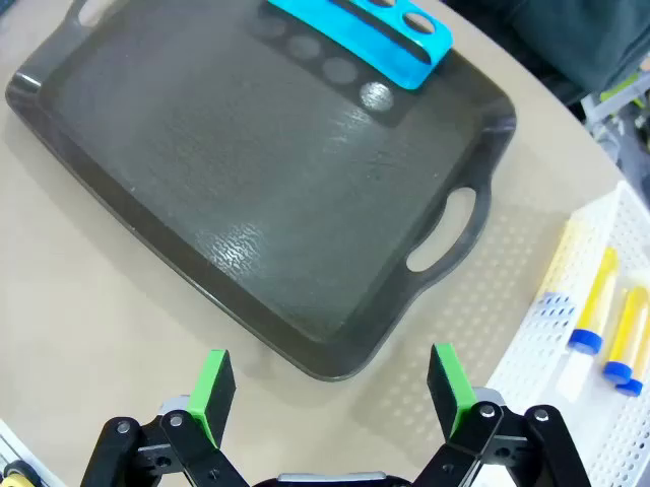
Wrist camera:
the white basket near <528, 355> camera range ... 25 centimetres
est. distance point <394, 159> to the white basket near <528, 355> ... 19 centimetres
Distance (point <34, 184>, point <381, 315>) ... 30 centimetres
